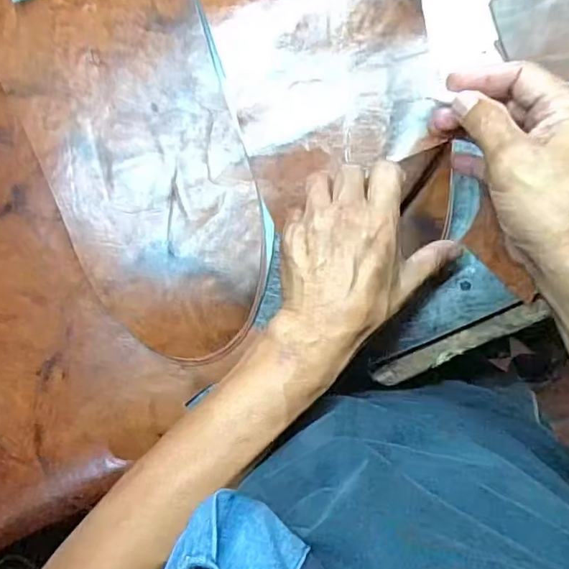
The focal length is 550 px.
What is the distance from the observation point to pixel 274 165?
0.436 metres

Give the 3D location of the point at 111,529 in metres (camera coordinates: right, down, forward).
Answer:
(-0.098, 0.140, 0.301)

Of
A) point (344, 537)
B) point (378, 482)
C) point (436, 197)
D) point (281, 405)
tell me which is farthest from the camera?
point (436, 197)

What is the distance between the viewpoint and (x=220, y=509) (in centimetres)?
25.7

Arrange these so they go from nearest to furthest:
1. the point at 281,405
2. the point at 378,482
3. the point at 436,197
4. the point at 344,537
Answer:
1. the point at 344,537
2. the point at 378,482
3. the point at 281,405
4. the point at 436,197

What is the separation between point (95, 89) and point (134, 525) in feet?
1.064

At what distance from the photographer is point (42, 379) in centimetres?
44.4

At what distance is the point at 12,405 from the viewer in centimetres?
44.1

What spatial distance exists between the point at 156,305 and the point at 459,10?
0.322m

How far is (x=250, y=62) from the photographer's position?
433 mm

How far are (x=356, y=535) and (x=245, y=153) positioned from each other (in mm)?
293

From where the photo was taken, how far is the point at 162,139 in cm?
43.6

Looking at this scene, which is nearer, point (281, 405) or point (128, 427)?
point (281, 405)

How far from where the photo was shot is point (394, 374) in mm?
442

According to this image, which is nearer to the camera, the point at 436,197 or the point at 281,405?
the point at 281,405

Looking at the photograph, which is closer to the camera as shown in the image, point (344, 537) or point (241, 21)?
point (344, 537)

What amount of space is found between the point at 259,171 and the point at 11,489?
1.083ft

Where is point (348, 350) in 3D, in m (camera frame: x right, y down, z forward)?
(0.040, 0.042, 0.349)

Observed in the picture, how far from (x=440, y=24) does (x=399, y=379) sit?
0.895 ft

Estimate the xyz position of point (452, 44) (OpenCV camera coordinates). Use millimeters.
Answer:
(125, -180, 430)

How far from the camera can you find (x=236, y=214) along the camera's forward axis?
43.8 centimetres

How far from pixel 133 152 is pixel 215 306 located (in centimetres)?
13.8

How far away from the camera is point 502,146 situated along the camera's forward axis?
0.309 meters
